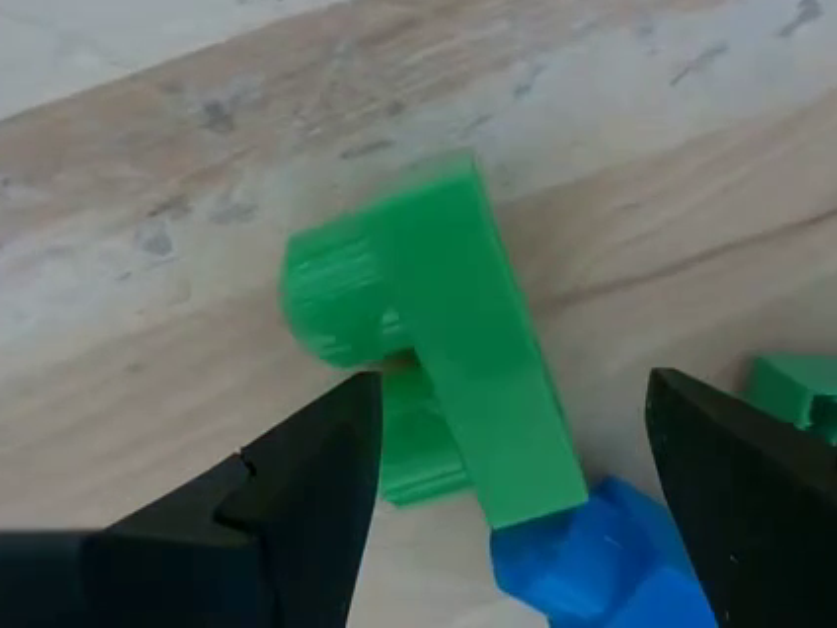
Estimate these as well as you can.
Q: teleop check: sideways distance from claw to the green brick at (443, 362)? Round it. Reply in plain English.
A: Around 1 centimeter to the left.
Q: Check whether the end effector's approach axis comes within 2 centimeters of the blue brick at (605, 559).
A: No.
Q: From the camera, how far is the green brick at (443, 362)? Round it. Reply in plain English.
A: Maybe 11 centimeters.
